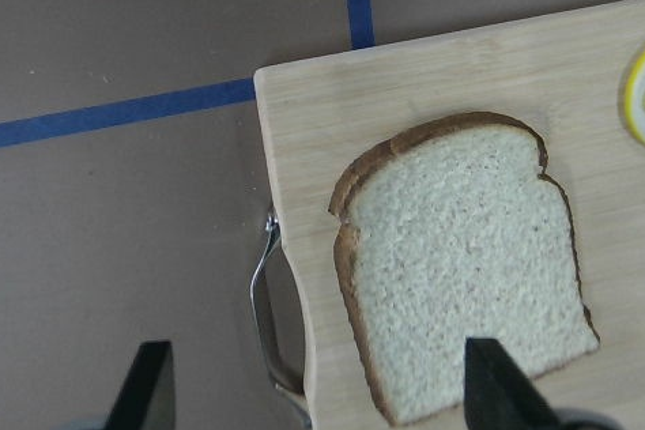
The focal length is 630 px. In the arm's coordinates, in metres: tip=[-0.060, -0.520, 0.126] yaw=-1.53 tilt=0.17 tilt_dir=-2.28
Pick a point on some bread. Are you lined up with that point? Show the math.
Bread: pixel (455, 248)
Going straight down, the gripper lands at: (260, 205)
Offset right in the picture ≈ 0.082 m
Offset up in the picture ≈ -0.017 m
Picture right, in the arm's axes = (cos(yaw), sin(yaw)) = (cos(-1.53), sin(-1.53)) = (0.041, -0.999)
Picture up, in the arm's axes = (-sin(yaw), cos(yaw)) = (0.999, 0.041)
Move = offset right · picture right + offset up · picture up = 0.082 · (0.041, -0.999) + (-0.017) · (0.999, 0.041) = (-0.014, -0.083) m
Goal = tip + move = (-0.060, -0.520) + (-0.014, -0.083) = (-0.074, -0.603) m
Distance to move = √((-0.014)² + (-0.083)²) = 0.084 m
Lined up (within 0.02 m)? 0.084 ≥ 0.02, so no
